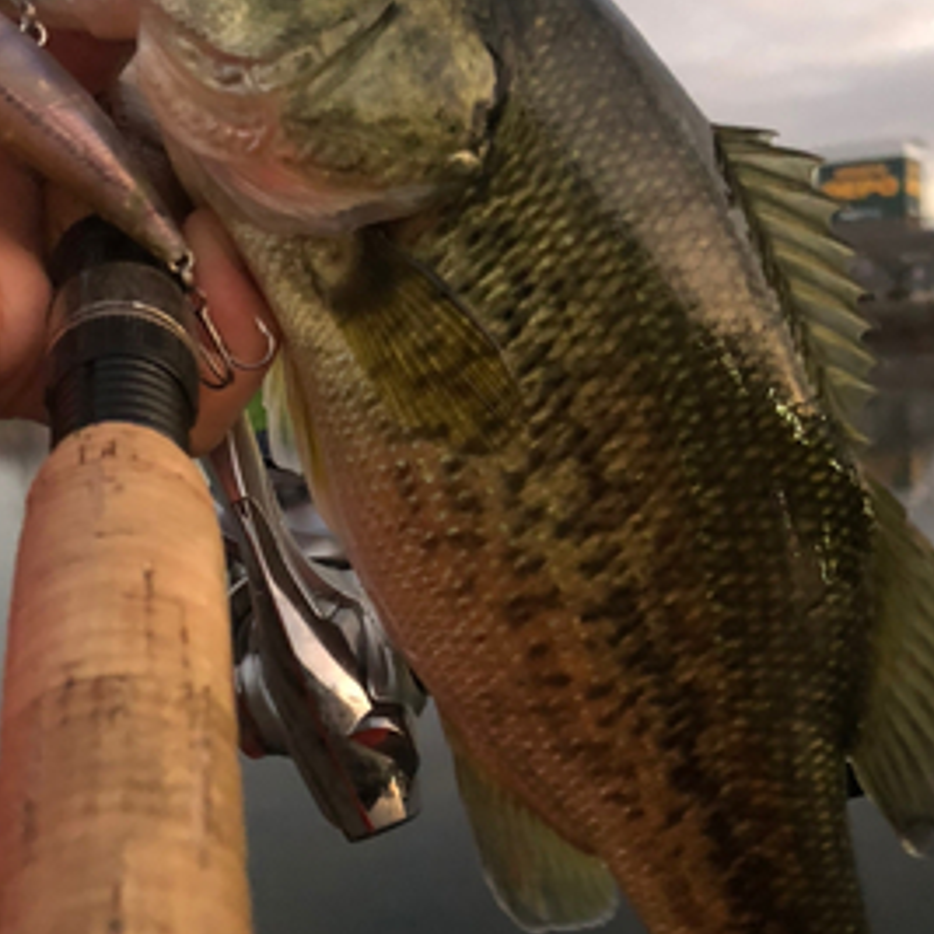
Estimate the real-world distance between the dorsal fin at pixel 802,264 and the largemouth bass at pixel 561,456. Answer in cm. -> 6.3 cm
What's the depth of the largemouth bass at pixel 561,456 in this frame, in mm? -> 189 mm
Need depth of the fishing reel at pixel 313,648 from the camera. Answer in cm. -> 24.2 cm
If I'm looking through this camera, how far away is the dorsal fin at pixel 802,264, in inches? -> 8.3 in
